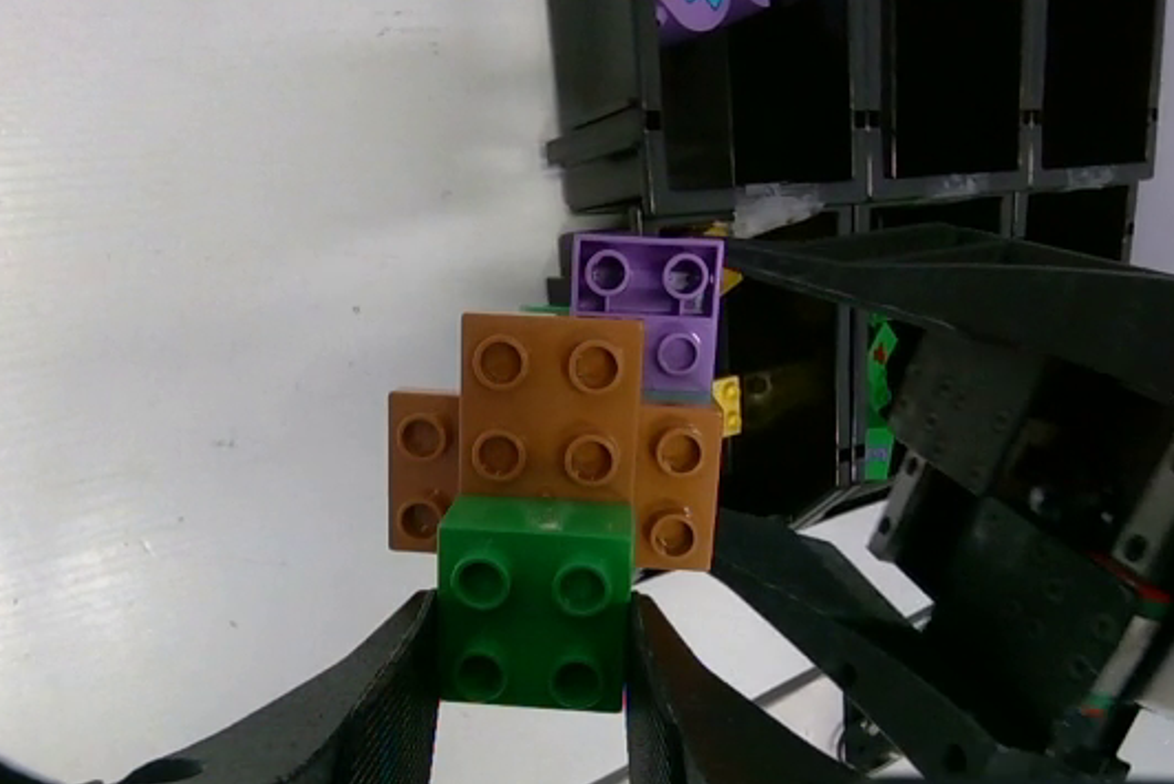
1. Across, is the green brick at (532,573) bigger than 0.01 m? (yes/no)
Yes.
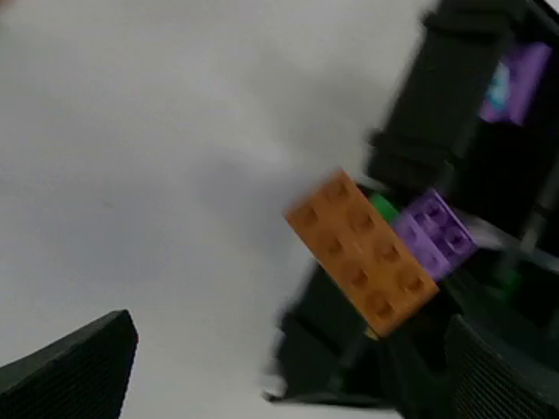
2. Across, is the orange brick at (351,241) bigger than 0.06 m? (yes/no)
No.
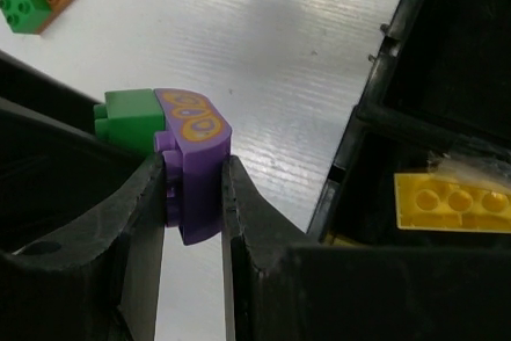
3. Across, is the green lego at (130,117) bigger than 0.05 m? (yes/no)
No.
